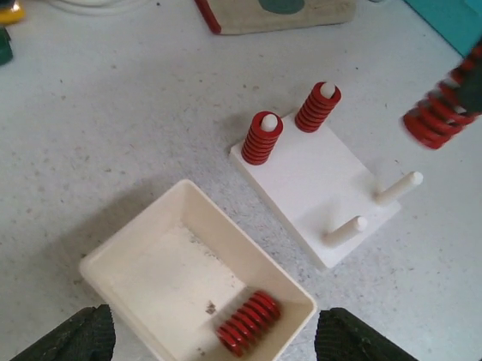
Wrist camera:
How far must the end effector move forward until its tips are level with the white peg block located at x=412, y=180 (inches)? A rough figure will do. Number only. 9
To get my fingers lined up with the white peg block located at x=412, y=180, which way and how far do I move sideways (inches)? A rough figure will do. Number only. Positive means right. 7
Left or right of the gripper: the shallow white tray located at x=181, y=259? left
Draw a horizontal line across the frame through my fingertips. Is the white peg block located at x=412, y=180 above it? yes
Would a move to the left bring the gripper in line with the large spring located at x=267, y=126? no
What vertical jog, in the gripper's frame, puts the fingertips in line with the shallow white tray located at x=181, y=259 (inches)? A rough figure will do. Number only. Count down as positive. 4
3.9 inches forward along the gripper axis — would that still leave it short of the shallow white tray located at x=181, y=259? yes
